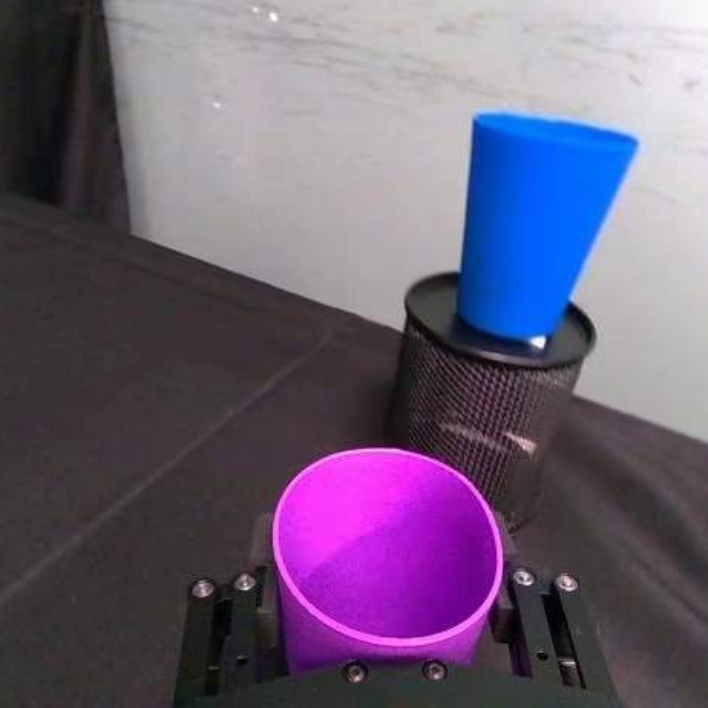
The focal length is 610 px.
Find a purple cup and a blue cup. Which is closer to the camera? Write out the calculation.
Purple cup: pixel (388, 547), depth ≈ 16.6 cm
Blue cup: pixel (544, 178), depth ≈ 21.3 cm
Compare the depths: 16.6 < 21.3
Closer: purple cup
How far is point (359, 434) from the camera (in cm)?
33.7
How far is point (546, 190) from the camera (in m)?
0.215
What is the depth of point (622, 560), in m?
0.277
